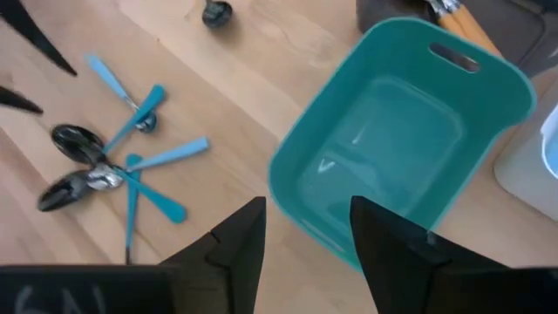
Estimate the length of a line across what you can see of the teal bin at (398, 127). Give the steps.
Actual span ≈ 14.6 cm
Edges: (327, 82), (461, 189)
Apparent span = sqrt((461 - 327)^2 + (189 - 82)^2) = 171 px
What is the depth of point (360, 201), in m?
0.099
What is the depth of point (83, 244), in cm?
33.6
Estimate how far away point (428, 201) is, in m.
0.270
